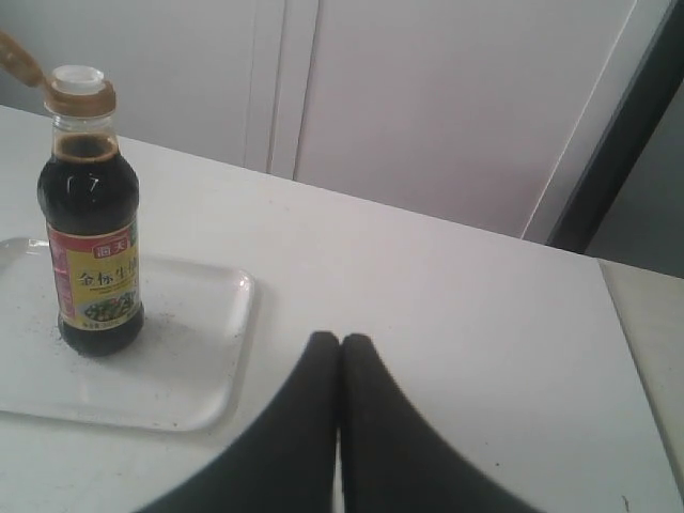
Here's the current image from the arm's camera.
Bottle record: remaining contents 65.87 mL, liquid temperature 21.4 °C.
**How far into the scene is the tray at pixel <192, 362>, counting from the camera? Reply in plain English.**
About 18.2 inches from the camera.

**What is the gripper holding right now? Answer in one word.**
Nothing

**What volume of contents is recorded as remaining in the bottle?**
The recorded remaining contents are 65.87 mL.

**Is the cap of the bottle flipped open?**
Yes, it is open.

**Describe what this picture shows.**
A bottle of dark liquid with a red and yellow label stands on a white tray on a white surface, with dark gripper fingers at the bottom of the view.

